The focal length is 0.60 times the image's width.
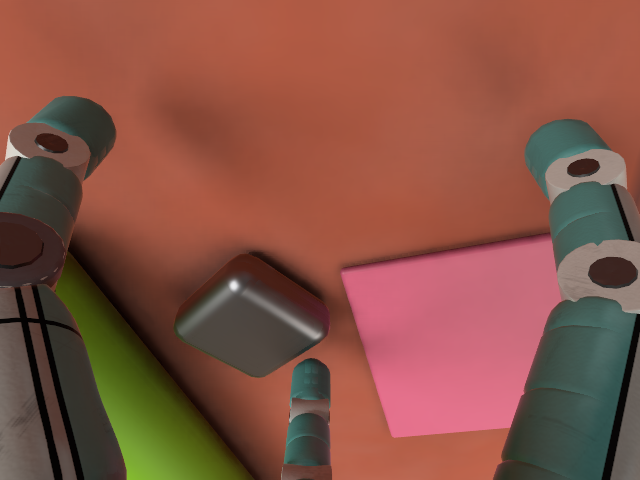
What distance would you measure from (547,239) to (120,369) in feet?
0.542

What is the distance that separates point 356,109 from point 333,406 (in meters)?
0.169

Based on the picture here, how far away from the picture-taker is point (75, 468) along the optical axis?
0.044 metres

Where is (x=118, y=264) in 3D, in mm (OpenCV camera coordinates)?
(-81, 10, 157)

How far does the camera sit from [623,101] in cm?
11.1

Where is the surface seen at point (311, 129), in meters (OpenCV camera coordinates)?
(-0.003, -0.034, 0.119)

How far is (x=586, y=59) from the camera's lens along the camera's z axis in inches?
4.10

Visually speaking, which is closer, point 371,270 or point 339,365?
point 371,270

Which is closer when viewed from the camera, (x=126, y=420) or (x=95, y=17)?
(x=95, y=17)

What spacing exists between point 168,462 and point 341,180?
0.151 meters

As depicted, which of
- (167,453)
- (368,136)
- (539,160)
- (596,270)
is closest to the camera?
(596,270)

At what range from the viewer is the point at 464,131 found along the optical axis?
118mm

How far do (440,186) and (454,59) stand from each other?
0.130 feet

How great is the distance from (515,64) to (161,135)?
10.4 centimetres

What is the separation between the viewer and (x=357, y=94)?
0.112 meters

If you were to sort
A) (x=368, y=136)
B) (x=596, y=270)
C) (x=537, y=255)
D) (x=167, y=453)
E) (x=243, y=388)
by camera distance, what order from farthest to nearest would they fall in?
(x=243, y=388) > (x=167, y=453) > (x=537, y=255) > (x=368, y=136) > (x=596, y=270)

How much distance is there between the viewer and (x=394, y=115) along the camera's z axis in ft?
0.378

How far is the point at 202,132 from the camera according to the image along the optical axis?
120mm

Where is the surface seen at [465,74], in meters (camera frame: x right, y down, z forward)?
(0.040, -0.046, 0.107)

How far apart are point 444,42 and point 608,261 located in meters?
0.070

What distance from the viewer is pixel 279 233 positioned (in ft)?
0.473

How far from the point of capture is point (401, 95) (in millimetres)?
112

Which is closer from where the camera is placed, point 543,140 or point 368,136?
point 543,140
